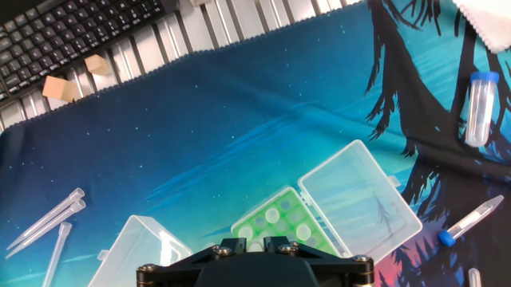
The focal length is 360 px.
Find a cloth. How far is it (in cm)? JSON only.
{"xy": [185, 143], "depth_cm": 55.0}
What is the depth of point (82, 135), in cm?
56.0
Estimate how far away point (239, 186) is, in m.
0.544
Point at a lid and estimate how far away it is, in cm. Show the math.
Location: (370, 218)
Opposite edges: (325, 161), (390, 251)
Size in pixels = sqrt((390 - 325)**2 + (251 - 161)**2) = 111 px
Real size ~ 16.0 cm
Distance = focal length * real size / size in pixels = 360 * 16.0 / 111 = 51.9 cm
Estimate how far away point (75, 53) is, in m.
0.543
